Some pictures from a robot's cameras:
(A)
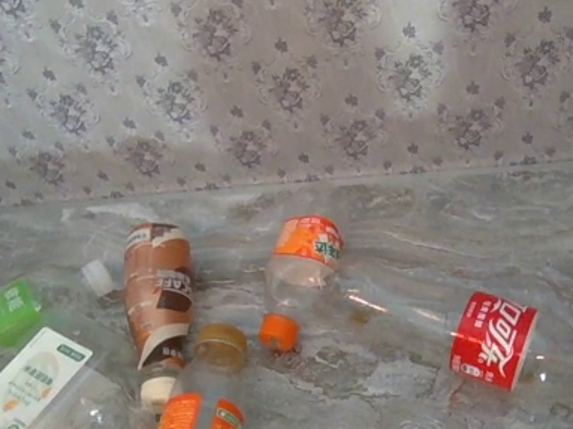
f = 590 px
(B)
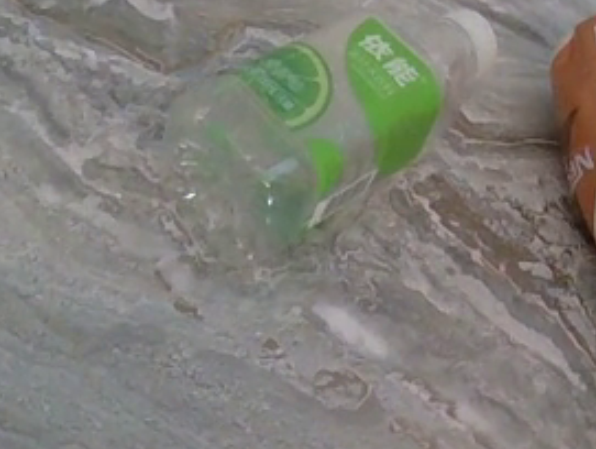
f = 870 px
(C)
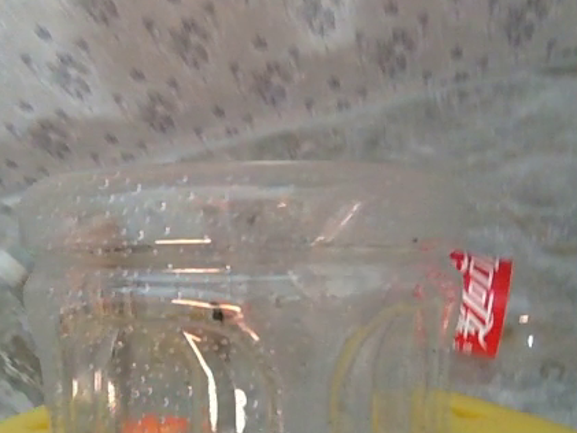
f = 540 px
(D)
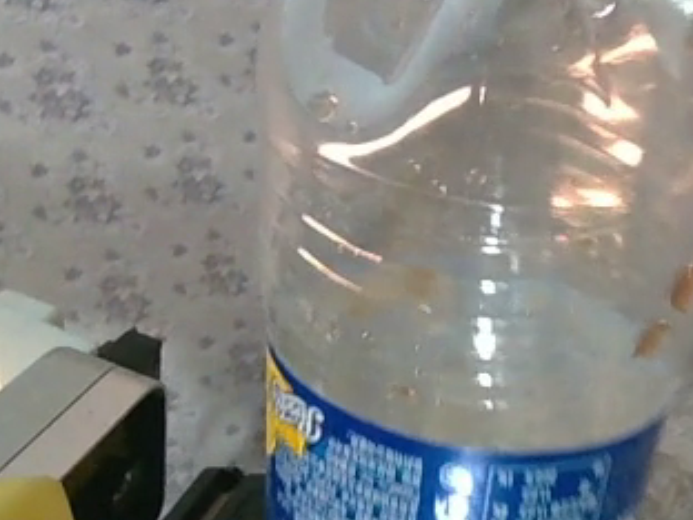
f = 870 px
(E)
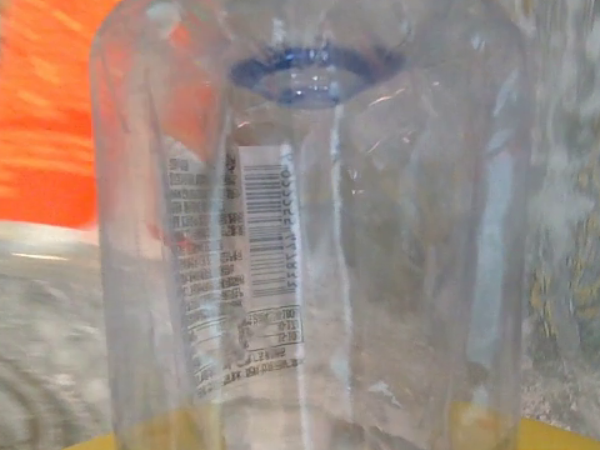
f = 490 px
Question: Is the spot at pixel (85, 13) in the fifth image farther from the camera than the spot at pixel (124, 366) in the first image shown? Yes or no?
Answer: no

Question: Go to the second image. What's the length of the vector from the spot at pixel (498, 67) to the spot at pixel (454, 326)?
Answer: around 164 mm

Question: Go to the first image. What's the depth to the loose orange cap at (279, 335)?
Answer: around 456 mm

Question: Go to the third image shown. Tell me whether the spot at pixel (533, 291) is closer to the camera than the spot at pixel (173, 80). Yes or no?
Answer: yes

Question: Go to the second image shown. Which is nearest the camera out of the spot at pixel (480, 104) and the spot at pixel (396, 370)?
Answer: the spot at pixel (396, 370)

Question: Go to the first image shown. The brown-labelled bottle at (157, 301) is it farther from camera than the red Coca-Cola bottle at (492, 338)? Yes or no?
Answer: yes

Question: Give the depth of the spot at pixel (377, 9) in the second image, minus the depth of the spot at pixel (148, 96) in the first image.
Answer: -153 mm

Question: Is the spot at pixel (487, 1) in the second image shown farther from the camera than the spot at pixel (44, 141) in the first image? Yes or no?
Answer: no

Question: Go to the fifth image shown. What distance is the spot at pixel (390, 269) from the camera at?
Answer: around 156 mm

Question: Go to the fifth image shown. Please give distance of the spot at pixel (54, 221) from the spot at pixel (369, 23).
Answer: around 117 mm

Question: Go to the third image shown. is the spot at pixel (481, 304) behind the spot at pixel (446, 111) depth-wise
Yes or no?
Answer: no

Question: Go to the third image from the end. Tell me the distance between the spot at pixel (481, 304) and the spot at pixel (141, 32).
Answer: around 342 mm

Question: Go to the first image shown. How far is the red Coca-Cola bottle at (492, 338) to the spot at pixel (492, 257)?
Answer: around 139 mm

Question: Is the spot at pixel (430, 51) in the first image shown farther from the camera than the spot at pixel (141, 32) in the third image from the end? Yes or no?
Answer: yes

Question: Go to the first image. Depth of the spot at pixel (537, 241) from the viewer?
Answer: around 513 mm

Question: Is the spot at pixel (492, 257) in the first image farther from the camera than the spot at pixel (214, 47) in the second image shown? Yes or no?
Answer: yes

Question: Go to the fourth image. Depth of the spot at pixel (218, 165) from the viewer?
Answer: around 782 mm

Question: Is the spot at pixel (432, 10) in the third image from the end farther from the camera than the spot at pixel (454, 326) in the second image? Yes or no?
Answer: yes

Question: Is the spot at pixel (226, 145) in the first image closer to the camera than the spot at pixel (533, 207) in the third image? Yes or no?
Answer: no

